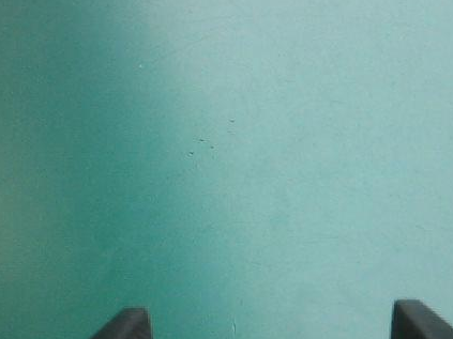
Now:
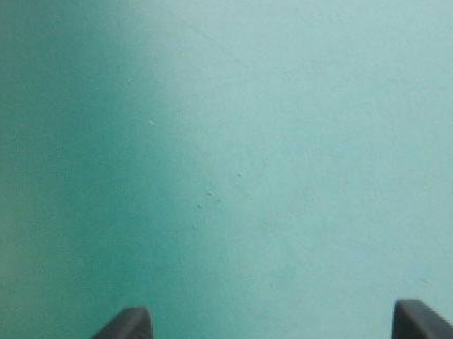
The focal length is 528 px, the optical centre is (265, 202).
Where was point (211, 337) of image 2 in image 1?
[204, 283]
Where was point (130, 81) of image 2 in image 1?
[118, 23]
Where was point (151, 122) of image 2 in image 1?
[141, 66]
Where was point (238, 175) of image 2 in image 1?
[231, 121]
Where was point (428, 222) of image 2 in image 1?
[426, 169]
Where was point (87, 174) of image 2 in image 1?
[76, 120]
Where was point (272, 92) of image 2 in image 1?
[267, 35]
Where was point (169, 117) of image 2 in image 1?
[160, 60]
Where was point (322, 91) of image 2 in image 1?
[320, 34]
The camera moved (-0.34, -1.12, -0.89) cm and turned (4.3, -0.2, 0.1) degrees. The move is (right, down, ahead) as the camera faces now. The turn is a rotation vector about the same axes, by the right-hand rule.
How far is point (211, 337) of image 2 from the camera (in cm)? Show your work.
Same point in image 1: (204, 283)
Lens distortion: small
Without the rotation = (204, 283) rotated by (-4.3, 0.2, -0.1) degrees = (205, 324)
Disparity in y = 324 - 337 = -13 px
Pixels from centre = 324 - 202 = 122 px
Depth = (focal length * move down - pixels from centre * move ahead) / disparity = (528 * (-1.12) - 122 * (-0.89)) / (-13) = (-591.36 - (-108.58)) / (-13) = -482.78 / (-13) = 37.1 cm
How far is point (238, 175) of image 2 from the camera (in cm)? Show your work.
Same point in image 1: (231, 121)
Lens distortion: small
Without the rotation = (231, 121) rotated by (-4.3, 0.2, -0.1) degrees = (233, 161)
Disparity in y = 161 - 175 = -14 px
Pixels from centre = 161 - 202 = -41 px
Depth = (focal length * move down - pixels from centre * move ahead) / disparity = (528 * (-1.12) - (-41) * (-0.89)) / (-14) = (-591.36 - 36.49) / (-14) = -627.85 / (-14) = 44.8 cm
